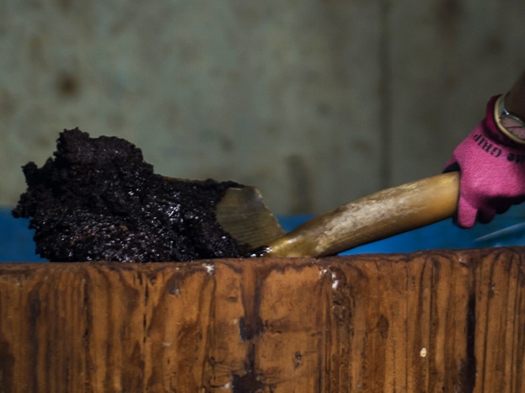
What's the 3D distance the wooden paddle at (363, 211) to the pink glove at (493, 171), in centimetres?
About 16 cm.
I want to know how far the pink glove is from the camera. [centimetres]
About 130 cm.
